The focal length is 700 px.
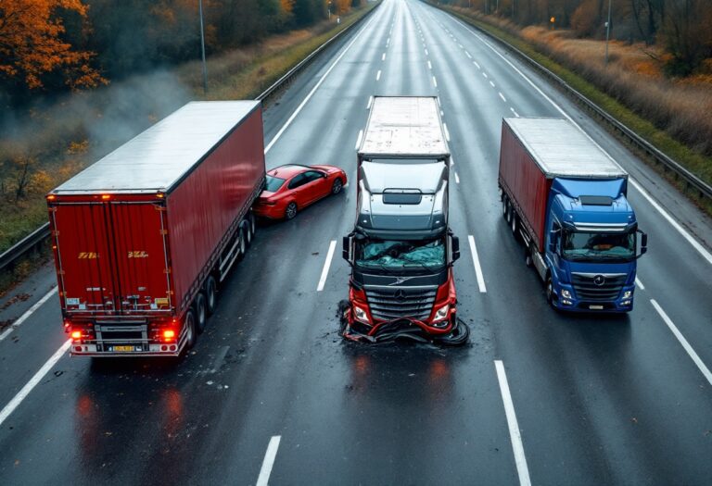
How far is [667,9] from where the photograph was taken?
5291 cm

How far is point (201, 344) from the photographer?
52.9 ft

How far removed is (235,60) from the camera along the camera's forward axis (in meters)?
59.4

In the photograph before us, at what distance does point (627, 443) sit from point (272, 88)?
3483 centimetres

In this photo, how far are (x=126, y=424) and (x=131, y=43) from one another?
4804 cm

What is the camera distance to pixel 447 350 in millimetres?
15742

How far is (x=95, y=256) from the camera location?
45.1 ft

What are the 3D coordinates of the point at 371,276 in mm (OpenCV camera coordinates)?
(337, 736, 15438)

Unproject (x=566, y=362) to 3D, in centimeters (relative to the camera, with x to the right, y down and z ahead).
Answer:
(459, 261, 1524)

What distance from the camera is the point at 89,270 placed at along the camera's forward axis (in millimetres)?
13852

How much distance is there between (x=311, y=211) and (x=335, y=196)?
1814 millimetres

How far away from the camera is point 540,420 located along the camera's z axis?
13.1 m

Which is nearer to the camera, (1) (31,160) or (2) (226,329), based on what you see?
(2) (226,329)

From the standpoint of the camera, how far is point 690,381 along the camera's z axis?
14.4 metres

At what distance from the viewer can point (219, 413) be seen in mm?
13461

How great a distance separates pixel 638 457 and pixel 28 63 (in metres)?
41.6

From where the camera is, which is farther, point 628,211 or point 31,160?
point 31,160

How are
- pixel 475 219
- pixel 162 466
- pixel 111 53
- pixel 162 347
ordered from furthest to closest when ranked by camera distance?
pixel 111 53 → pixel 475 219 → pixel 162 347 → pixel 162 466

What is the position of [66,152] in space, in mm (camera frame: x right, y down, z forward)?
(-15513, -4865, 37469)

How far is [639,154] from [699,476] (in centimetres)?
2239

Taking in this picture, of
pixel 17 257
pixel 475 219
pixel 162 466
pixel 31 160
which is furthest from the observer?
pixel 31 160

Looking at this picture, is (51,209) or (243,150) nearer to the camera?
(51,209)

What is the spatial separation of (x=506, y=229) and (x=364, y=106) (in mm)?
19782
